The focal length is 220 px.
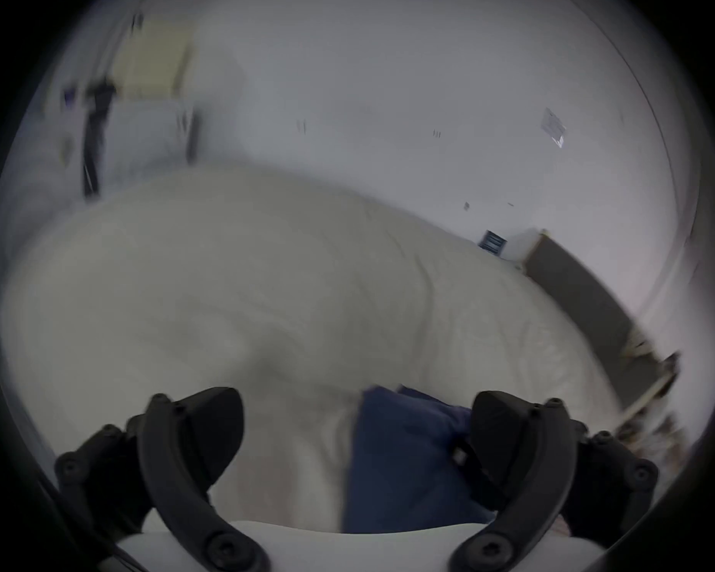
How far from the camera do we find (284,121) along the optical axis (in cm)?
83.6

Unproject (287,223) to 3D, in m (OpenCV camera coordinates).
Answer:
(-0.155, -0.139, 0.458)

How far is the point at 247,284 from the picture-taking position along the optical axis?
28.4 cm

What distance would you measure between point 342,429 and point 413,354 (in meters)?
0.16

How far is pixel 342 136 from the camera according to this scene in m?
0.89

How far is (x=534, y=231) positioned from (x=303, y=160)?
149.0cm

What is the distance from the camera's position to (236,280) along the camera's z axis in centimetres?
28.0

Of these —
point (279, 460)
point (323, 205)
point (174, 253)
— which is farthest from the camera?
point (323, 205)

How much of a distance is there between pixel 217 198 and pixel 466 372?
651 millimetres

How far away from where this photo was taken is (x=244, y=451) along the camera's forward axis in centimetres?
13.6

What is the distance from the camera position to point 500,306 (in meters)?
0.57

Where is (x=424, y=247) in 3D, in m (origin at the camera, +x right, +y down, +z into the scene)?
(0.215, -0.124, 0.672)

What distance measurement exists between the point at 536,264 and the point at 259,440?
1527mm

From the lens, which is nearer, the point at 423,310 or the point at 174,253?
the point at 174,253

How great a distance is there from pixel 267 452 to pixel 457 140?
1278 mm

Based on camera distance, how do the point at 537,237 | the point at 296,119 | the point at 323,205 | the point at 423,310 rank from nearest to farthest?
the point at 423,310
the point at 323,205
the point at 296,119
the point at 537,237

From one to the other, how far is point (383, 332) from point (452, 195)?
1031 mm

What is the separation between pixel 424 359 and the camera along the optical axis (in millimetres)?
305

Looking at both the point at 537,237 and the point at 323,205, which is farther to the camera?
the point at 537,237

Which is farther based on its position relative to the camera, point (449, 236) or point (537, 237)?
point (537, 237)

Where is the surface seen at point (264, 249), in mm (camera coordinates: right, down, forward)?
(-163, -63, 356)

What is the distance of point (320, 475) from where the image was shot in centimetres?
14.6

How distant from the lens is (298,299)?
302mm
